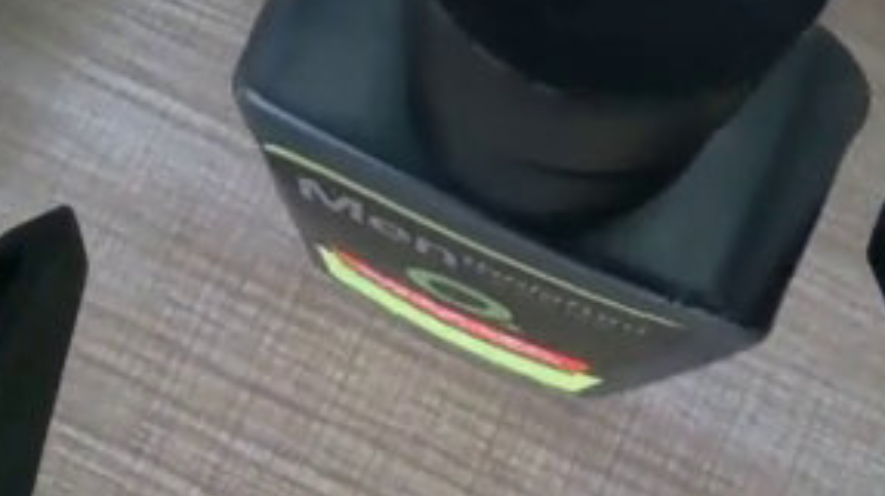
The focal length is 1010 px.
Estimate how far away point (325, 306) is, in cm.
20.3
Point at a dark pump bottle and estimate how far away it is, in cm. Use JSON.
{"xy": [553, 93], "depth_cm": 7.0}
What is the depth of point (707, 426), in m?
0.198
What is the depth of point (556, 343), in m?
0.141
